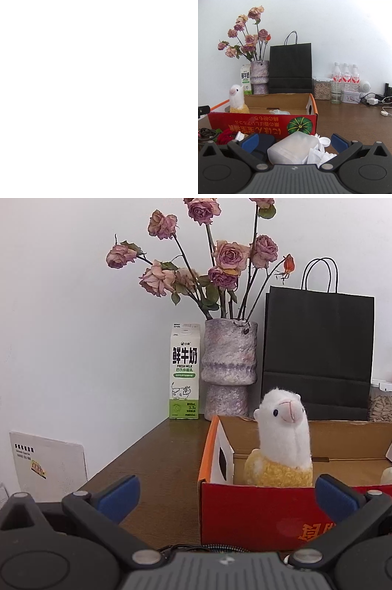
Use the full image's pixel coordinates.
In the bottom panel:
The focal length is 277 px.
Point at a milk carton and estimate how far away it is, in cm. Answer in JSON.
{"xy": [185, 374], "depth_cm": 65.0}
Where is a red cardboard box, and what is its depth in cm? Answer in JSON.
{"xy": [267, 516], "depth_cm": 21.3}
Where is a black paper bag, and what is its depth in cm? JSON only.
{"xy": [319, 361], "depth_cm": 59.3}
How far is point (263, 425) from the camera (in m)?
0.275
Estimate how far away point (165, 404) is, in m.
0.773
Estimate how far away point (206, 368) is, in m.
0.632
